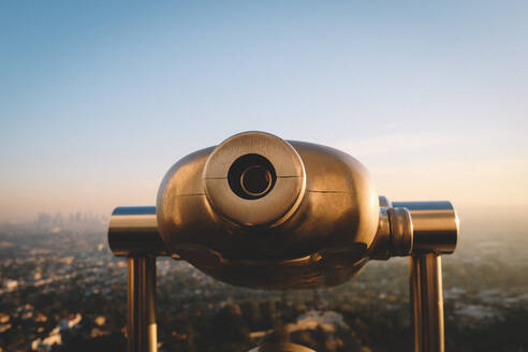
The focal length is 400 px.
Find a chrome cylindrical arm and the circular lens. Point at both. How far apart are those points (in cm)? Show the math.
Chrome cylindrical arm: at (433, 225), depth ≈ 64.2 cm
Circular lens: at (251, 176), depth ≈ 39.7 cm
Offset in the image plane ≈ 29.2 cm
Depth offset = 64.2 - 39.7 = 24.5 cm
Distance = √(offset in the image plane² + depth offset²) = √(29.2² + 24.5²) = 38.1 cm
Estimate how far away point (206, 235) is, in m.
0.412
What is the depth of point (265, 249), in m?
0.404
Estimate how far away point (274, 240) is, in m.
0.397
